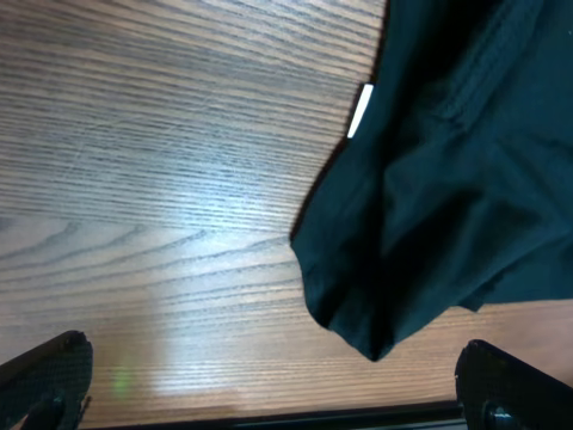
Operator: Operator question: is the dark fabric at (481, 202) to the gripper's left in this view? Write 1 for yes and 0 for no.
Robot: 0
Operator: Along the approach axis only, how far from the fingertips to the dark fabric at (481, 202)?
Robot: 138 mm ahead.
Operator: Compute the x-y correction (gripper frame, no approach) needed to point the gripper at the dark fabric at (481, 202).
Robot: Move the gripper 122 mm to the right and 21 mm down.
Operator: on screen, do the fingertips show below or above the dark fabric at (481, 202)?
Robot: In the picture, the fingertips are below the dark fabric at (481, 202).
